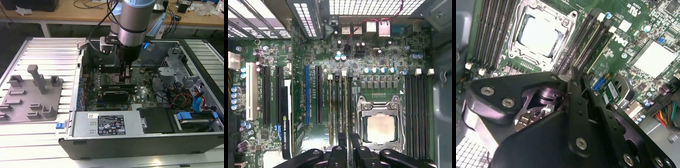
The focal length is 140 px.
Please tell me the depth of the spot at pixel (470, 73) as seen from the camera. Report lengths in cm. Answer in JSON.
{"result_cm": 23.2}
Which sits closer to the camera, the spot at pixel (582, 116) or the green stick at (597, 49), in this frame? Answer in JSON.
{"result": "spot at pixel (582, 116)"}
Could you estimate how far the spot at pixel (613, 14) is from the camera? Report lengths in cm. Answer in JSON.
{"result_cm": 17.8}
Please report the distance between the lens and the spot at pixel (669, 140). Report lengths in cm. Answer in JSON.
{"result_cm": 20.9}
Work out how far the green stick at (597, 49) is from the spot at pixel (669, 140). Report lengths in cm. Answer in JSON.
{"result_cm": 17.7}
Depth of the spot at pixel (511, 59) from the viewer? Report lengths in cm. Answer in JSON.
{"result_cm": 21.5}
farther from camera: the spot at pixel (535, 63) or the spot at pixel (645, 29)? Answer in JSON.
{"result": "spot at pixel (535, 63)"}
